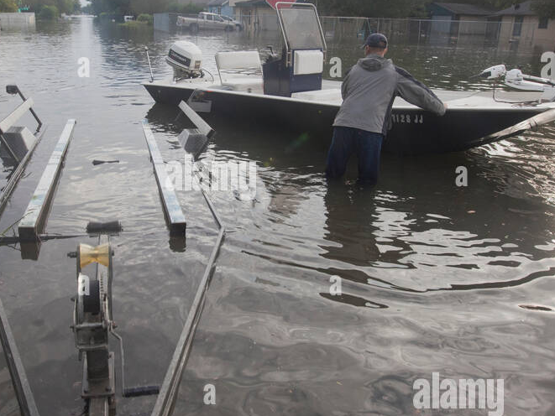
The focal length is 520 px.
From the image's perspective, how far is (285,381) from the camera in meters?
3.34

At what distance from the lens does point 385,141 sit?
886 centimetres

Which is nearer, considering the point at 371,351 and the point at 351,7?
the point at 371,351

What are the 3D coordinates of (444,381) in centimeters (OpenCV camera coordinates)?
(105, 112, 347)

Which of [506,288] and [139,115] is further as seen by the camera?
[139,115]

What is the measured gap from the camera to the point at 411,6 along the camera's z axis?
47446 millimetres

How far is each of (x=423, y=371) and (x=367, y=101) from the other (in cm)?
425

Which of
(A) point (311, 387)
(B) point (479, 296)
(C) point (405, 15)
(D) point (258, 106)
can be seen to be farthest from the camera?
(C) point (405, 15)

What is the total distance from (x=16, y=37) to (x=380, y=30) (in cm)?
2786

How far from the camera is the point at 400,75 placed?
7.11 meters

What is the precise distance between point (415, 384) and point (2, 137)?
6.99 m

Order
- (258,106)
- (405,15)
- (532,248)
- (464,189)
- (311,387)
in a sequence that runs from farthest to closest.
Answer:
(405,15) → (258,106) → (464,189) → (532,248) → (311,387)

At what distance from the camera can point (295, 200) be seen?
6829mm

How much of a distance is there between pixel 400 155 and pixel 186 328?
6317mm

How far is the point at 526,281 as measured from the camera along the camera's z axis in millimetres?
4946

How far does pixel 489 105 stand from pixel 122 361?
6.94 meters

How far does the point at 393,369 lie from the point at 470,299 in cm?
134

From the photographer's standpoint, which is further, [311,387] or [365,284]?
[365,284]

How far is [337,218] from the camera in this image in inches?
246

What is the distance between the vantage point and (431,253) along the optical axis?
545cm

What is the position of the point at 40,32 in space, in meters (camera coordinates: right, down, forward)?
(-22.28, -16.53, 46.16)

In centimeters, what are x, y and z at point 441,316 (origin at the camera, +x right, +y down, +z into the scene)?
(126, 86, 424)

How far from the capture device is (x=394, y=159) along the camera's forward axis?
901cm
